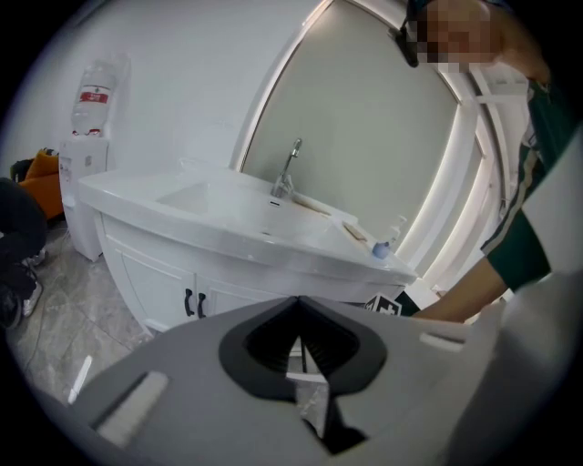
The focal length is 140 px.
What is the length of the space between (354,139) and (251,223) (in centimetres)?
79.3

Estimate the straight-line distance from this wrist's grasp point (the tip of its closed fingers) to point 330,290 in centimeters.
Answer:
25.0

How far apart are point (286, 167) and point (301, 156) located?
0.242 metres

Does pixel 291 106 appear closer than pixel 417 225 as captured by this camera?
Yes

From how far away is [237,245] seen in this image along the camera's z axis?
21.3cm

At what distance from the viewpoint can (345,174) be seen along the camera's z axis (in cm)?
81.1

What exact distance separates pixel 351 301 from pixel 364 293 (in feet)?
0.155

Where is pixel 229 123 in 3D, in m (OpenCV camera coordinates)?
(-0.294, -0.499, 0.495)

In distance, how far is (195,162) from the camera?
540 mm

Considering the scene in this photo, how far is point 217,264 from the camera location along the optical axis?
0.252 metres

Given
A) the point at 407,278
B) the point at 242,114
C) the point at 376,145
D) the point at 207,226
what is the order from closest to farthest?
the point at 207,226 → the point at 407,278 → the point at 242,114 → the point at 376,145

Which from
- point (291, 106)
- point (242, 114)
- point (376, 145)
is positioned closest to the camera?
point (242, 114)

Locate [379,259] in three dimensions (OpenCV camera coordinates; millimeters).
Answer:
(308, 99, 443)

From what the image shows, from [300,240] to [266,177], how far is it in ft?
1.440

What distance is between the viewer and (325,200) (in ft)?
2.853

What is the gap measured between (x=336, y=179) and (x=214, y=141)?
28.07 inches

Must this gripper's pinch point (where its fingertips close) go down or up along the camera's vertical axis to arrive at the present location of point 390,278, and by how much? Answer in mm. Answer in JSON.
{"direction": "down", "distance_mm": 78}

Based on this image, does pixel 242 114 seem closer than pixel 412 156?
Yes

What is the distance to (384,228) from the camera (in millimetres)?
1051

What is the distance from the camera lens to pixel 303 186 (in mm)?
813

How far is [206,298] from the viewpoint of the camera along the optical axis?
29.0 cm

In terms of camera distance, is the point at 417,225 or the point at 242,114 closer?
the point at 242,114

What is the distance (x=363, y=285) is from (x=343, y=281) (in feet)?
0.238

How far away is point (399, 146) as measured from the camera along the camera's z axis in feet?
2.493

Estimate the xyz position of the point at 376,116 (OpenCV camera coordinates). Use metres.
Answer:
(0.544, -0.766, 0.657)

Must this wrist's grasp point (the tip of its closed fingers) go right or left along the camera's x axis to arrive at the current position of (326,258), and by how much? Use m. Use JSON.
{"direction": "right", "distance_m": 0.056}

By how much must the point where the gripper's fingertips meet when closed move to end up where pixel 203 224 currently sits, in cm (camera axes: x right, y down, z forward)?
(-14.6, -6.6, 7.9)
